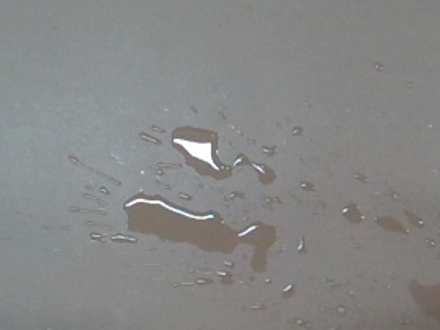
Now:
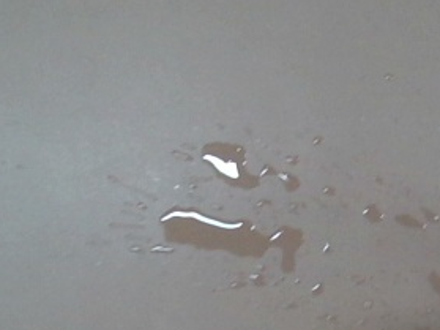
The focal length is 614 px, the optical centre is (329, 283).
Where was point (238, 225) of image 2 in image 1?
[208, 217]
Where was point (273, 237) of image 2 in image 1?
[244, 232]
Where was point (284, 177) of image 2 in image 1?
[259, 169]
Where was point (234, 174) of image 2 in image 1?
[205, 162]
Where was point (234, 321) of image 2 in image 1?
[198, 319]
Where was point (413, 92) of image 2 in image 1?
[404, 84]
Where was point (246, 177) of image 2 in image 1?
[218, 166]
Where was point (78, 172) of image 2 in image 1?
[36, 150]
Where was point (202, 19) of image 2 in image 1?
out of view
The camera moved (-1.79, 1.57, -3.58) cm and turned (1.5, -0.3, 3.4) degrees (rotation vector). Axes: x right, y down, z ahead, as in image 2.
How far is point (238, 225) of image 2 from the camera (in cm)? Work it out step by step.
In image 1: (208, 217)
Lens distortion: small
With the camera's turn undone = (208, 217) rotated by (-1.5, 0.3, -3.4) degrees = (208, 240)
Shift in x = 208 - 238 = -30 px
Pixels from centre = 208 - 329 = -121 px
Depth = (focal length × move right - pixels from centre × move ahead) / shift = (614 × (-1.79) - (-121) × (-3.58)) / (-30) = (-1099.06 - 433.18) / (-30) = -1532.24 / (-30) = 51.1 cm
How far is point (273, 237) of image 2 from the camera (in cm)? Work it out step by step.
In image 1: (244, 232)
Lens distortion: small
With the camera's turn undone = (244, 232) rotated by (-1.5, 0.3, -3.4) degrees = (245, 253)
Shift in x = 245 - 273 = -28 px
Pixels from centre = 245 - 329 = -84 px
Depth = (focal length × move right - pixels from centre × move ahead) / shift = (614 × (-1.79) - (-84) × (-3.58)) / (-28) = (-1099.06 - 300.72) / (-28) = -1399.78 / (-28) = 50.0 cm
